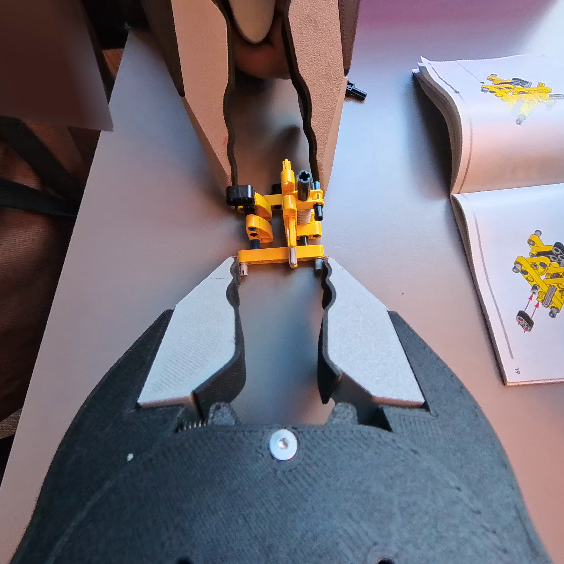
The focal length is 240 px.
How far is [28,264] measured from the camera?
15.6 centimetres

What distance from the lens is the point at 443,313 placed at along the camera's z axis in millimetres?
143

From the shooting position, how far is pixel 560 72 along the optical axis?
0.161 m

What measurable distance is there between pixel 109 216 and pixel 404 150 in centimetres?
22.1

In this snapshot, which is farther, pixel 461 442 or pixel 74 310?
pixel 74 310

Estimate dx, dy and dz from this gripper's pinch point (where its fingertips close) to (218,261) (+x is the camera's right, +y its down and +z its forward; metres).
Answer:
(-0.042, 0.000, 0.007)

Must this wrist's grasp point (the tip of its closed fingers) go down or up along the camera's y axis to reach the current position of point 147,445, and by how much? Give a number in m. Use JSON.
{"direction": "down", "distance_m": 0.051}

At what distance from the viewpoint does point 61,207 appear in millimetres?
171

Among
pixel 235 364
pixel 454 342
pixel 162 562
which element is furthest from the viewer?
pixel 454 342

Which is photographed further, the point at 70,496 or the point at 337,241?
the point at 337,241

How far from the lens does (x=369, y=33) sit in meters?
0.204

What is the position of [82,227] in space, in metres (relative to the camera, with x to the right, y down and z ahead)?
(-0.145, -0.039, 0.171)

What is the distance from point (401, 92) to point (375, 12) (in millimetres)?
93

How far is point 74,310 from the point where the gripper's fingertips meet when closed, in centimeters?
14.0

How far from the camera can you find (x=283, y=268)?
6.11 inches

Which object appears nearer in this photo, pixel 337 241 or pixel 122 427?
pixel 122 427

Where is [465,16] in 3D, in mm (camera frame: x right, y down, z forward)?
(157, -227, 203)

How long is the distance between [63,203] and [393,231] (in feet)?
0.773

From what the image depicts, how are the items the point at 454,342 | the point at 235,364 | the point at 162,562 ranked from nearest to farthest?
the point at 162,562
the point at 235,364
the point at 454,342

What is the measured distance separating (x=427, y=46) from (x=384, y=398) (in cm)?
27.9

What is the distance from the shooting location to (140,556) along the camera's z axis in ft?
0.120

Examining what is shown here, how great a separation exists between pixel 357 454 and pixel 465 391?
39 mm

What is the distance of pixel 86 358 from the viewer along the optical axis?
0.147 m

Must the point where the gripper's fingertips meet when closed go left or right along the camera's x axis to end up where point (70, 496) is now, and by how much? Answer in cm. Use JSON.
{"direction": "left", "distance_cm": 4.0}

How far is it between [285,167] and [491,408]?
175 mm

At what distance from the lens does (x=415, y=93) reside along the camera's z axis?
0.608 feet

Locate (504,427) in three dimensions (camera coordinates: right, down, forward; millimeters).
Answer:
(118, 78, 126)
